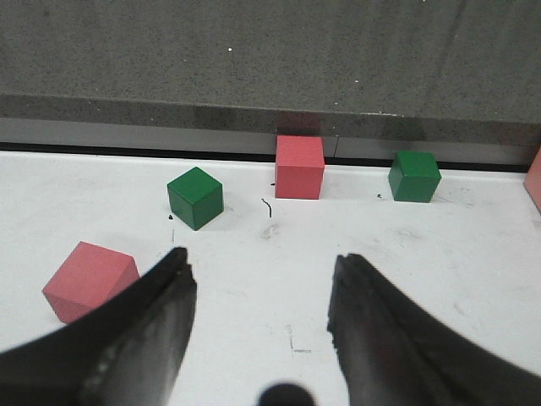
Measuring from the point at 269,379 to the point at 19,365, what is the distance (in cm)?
36.6

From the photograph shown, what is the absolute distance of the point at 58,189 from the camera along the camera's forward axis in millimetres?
547

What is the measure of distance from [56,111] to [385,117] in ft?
1.41

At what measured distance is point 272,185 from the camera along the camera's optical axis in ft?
1.88

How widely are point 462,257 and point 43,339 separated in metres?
0.51

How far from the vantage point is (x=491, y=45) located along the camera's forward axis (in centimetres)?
69.5

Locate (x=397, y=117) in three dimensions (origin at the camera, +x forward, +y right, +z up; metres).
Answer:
(0.542, 0.165, 0.086)

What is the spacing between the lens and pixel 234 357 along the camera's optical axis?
1.324 ft

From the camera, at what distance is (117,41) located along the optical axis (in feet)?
2.09

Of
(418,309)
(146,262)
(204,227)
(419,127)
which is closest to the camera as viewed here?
(418,309)

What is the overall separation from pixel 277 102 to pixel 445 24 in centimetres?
40.4

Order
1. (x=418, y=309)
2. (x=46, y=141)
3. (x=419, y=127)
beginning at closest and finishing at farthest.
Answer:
(x=418, y=309), (x=419, y=127), (x=46, y=141)

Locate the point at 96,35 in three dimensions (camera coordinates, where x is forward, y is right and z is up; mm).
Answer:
(649, -271, 231)

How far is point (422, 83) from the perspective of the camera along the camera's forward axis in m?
0.60

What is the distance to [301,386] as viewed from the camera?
1.273 feet

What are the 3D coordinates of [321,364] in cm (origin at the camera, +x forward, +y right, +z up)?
(40.3, 4.9, -17.4)

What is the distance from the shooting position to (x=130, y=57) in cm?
60.7

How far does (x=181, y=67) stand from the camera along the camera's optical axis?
59.6cm

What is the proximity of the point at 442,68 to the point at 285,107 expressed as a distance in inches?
10.64

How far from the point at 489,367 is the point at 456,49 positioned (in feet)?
2.33

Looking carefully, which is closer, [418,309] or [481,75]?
[418,309]

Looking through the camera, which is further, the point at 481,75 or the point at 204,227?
the point at 481,75

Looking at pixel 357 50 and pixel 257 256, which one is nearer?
pixel 257 256
